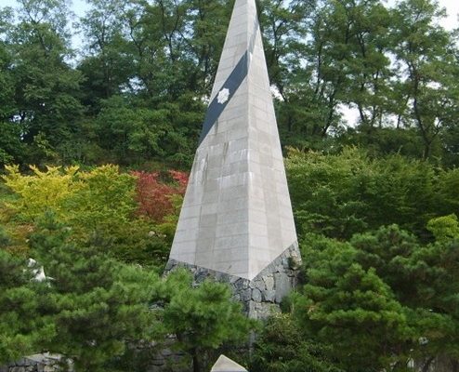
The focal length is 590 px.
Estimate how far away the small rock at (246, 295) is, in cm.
1031.2
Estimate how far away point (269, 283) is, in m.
10.79
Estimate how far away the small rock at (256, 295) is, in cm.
1045.3
